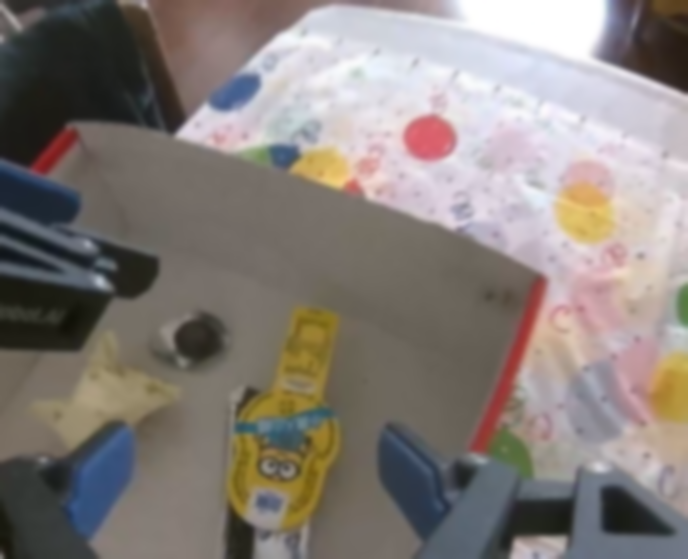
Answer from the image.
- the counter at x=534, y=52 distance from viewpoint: 0.474 metres.
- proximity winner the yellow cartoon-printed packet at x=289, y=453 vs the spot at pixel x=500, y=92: The yellow cartoon-printed packet at x=289, y=453.
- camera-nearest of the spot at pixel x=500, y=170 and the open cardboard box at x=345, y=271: The open cardboard box at x=345, y=271.
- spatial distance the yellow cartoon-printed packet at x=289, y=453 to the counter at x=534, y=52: 0.414 metres.
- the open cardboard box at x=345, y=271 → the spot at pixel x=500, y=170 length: 0.168 metres.
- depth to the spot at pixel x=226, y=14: 1.887 metres.
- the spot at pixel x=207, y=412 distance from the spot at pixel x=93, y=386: 0.068 metres.
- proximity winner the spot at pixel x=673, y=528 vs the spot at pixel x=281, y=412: The spot at pixel x=673, y=528.
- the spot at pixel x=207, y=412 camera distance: 0.312 metres.
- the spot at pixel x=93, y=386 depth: 0.278 metres.
